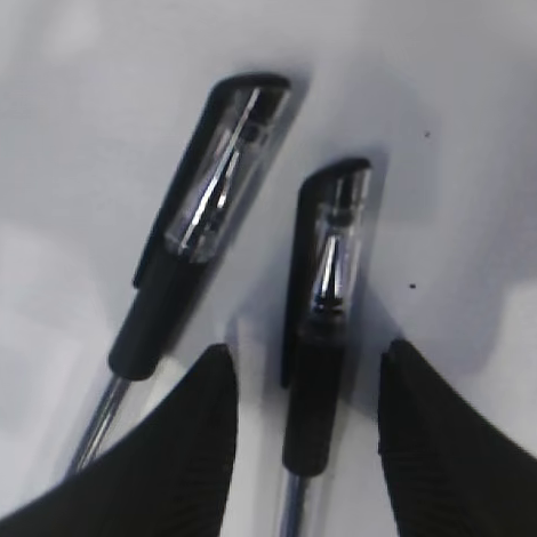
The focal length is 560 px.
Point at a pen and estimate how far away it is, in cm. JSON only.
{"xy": [326, 248], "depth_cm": 10.5}
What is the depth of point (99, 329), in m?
0.12
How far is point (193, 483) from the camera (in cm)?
8.0
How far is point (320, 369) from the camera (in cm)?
11.3
